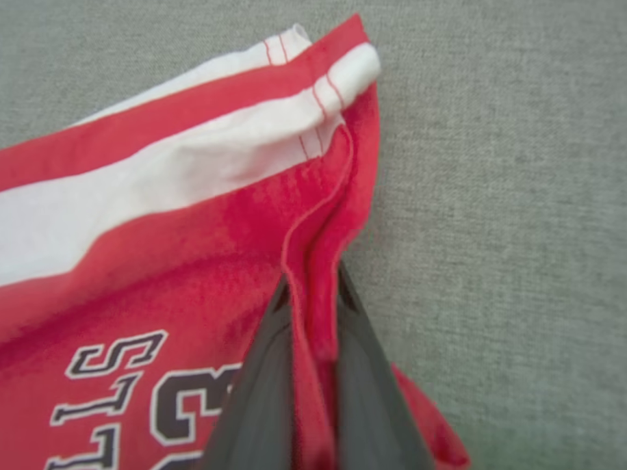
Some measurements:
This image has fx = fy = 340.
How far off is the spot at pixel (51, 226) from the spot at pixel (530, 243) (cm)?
approx 13.8 cm
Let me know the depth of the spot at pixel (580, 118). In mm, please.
I'd say 99 mm.
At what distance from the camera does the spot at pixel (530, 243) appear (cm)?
Around 9.1 cm.
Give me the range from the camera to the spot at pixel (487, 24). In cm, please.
11.5 cm.
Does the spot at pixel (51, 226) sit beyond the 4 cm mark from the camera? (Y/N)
Y
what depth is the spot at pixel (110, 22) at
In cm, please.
14.5 cm.
